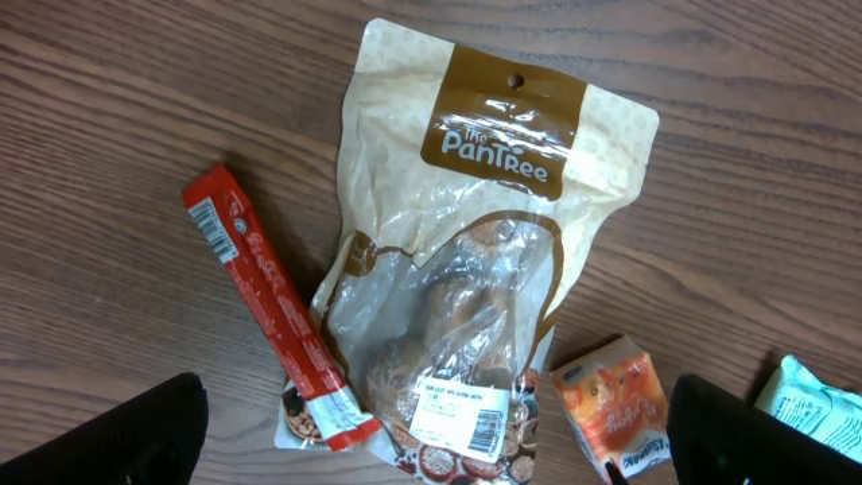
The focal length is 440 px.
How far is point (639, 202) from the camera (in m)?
0.244
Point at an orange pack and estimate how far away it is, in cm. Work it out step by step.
Position in the image: (613, 418)
Edges: (573, 430), (661, 389)
Apparent size = sqrt((661 - 573)**2 + (430 - 389)**2) = 97 px
Real size ~ 5.4 cm
Distance = focal length * real size / apparent size = 440 * 5.4 / 97 = 24.5 cm
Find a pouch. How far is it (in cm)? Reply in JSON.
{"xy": [466, 270], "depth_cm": 21.5}
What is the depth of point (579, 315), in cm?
25.7
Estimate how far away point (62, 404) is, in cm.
24.2
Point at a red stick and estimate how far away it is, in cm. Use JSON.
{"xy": [278, 324], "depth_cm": 21.9}
